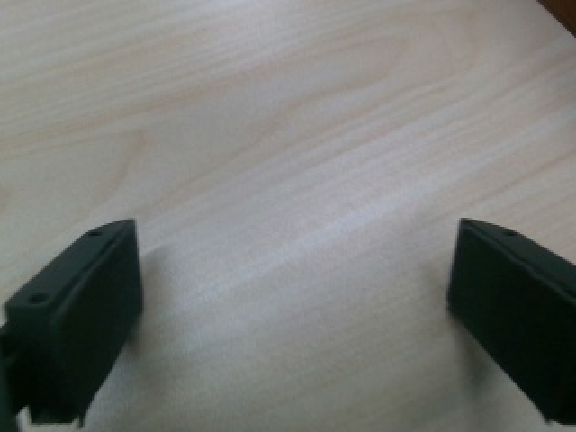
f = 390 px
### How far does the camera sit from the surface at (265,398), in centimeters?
9.2 centimetres

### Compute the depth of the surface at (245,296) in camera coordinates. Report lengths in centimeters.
10.1 centimetres

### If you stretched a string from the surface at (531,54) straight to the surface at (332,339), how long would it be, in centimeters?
12.2 centimetres

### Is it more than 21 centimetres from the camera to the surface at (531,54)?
no

